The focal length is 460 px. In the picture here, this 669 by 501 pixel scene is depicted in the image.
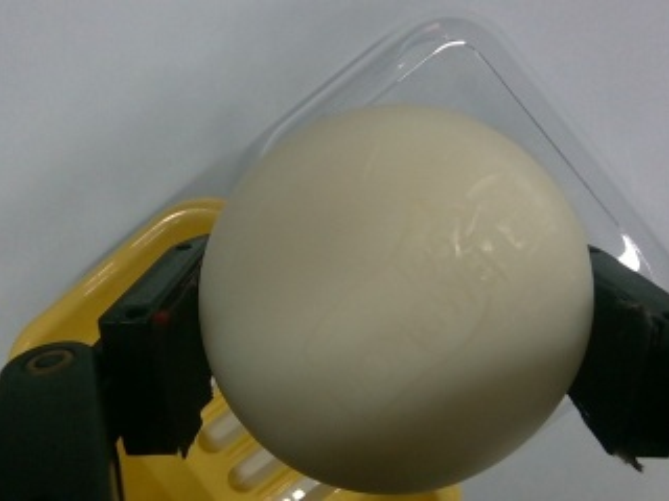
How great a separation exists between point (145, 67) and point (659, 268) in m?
0.20

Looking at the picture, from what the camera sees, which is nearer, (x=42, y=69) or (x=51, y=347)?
(x=51, y=347)

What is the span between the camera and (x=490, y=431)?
0.237ft

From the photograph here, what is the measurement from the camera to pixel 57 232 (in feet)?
0.58

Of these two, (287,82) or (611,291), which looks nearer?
(611,291)

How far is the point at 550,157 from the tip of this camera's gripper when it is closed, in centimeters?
9.3

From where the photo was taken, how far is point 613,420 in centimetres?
7.3

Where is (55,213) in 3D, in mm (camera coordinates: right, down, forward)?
(-108, -14, 176)

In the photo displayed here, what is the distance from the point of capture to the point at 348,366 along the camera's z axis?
0.07m

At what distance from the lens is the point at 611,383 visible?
7.4 cm

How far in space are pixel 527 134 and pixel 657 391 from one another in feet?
0.38

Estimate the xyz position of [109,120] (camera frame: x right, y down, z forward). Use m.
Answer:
(-0.086, -0.050, 0.174)

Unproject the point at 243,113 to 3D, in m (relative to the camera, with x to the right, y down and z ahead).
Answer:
(-0.034, -0.051, 0.170)

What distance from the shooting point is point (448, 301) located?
6.9 cm

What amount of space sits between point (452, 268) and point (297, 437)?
1.46 inches

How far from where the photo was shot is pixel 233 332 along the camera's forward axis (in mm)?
76

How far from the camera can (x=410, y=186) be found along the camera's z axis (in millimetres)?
70

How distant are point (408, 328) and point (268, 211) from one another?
0.096 ft

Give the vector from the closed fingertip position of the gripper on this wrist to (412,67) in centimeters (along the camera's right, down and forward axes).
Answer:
(1.8, -7.5, 5.2)

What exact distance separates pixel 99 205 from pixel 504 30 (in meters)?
0.17

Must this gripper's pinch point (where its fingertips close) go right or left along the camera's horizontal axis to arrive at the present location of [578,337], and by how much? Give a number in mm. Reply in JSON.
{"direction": "right", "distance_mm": 30}

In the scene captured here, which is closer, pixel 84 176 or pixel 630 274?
pixel 630 274

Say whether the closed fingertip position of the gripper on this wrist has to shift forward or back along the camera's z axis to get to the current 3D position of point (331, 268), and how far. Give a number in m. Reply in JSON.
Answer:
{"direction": "back", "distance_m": 0.042}

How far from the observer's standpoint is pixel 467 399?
0.232 feet
